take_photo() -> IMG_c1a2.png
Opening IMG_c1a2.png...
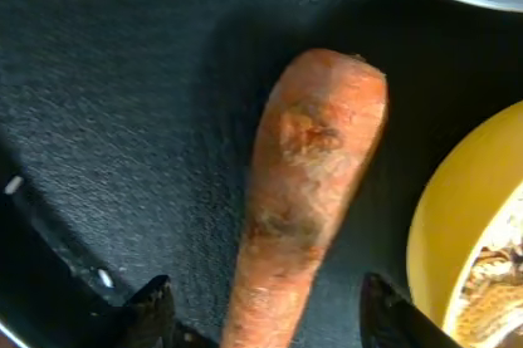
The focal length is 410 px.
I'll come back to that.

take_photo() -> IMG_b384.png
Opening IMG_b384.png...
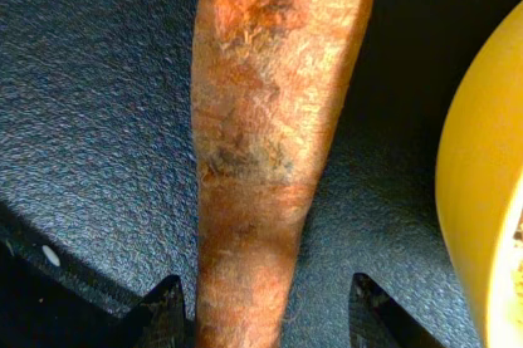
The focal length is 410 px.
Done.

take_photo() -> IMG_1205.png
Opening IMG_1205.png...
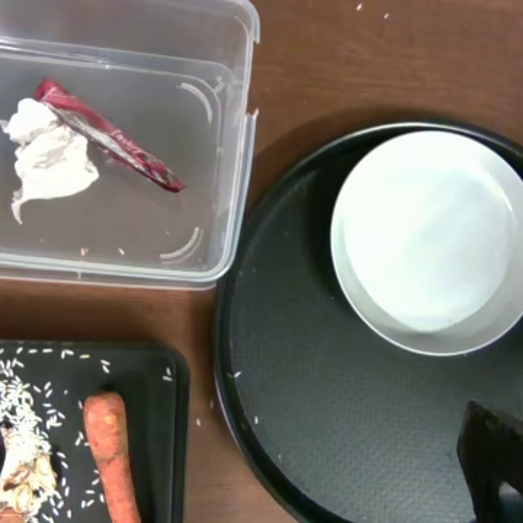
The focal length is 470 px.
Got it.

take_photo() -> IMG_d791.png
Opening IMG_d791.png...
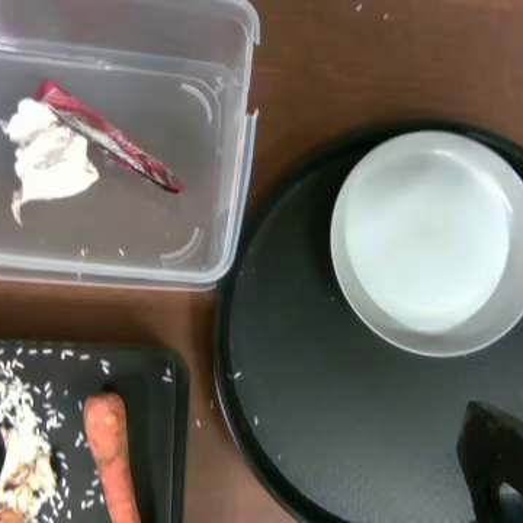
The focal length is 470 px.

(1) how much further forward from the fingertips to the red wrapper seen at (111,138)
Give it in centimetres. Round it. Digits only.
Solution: 28
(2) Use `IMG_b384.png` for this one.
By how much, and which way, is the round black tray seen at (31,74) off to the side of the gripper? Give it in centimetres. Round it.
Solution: 5 to the left
